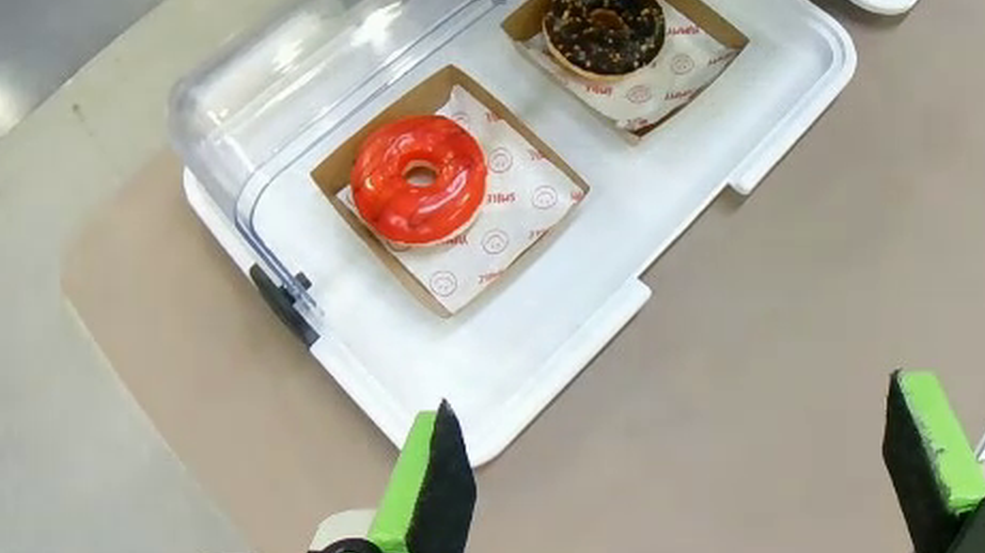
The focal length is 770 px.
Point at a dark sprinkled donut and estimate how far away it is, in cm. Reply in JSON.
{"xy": [603, 20], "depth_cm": 57.1}
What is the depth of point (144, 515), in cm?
115.7
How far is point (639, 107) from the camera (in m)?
0.566
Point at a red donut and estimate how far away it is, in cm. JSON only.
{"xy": [428, 148], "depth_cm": 50.5}
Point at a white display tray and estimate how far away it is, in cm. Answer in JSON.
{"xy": [501, 357], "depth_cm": 48.1}
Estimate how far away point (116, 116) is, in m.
1.518
